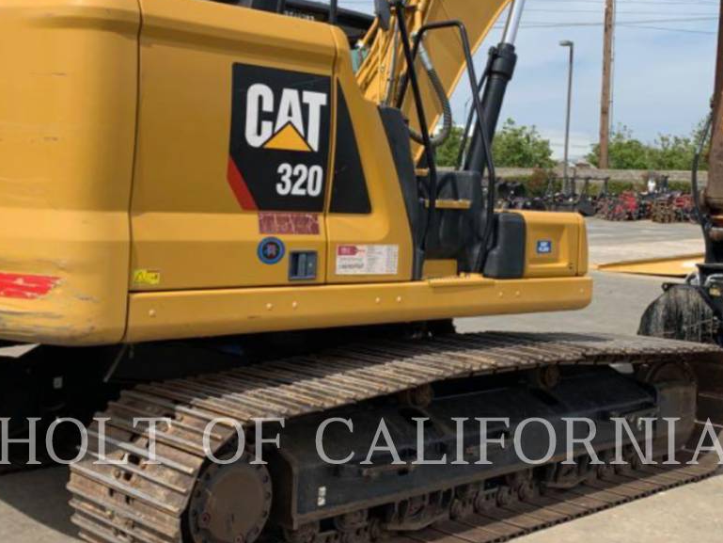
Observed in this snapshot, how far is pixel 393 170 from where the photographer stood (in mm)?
4711

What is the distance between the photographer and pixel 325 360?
476 cm

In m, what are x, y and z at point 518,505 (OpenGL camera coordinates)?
(0.75, -1.12, -5.43)

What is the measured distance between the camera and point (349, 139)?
4498 millimetres

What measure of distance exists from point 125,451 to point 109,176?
104 centimetres

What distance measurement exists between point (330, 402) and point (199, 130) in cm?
112

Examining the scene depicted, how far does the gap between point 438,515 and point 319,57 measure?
211 centimetres

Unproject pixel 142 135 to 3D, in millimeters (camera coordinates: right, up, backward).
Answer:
(-772, 480, -3836)

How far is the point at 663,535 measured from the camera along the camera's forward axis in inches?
205

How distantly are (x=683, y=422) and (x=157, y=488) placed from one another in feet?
12.2

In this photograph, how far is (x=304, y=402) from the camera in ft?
13.6

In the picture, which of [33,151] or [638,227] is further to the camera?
[638,227]

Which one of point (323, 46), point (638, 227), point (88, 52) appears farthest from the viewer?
point (638, 227)

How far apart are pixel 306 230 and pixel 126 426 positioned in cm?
101

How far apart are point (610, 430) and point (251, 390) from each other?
2390 millimetres

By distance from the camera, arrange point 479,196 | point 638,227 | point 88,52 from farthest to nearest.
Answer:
point 638,227 → point 479,196 → point 88,52

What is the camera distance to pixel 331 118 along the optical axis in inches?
175

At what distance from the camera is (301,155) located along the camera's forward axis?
4344 millimetres

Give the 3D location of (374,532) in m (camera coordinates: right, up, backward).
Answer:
(0.05, -1.11, -4.82)

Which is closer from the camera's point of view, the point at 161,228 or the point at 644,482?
the point at 161,228

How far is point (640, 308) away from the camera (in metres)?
13.5

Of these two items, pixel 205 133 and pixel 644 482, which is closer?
pixel 205 133

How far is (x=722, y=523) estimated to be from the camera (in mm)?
5389
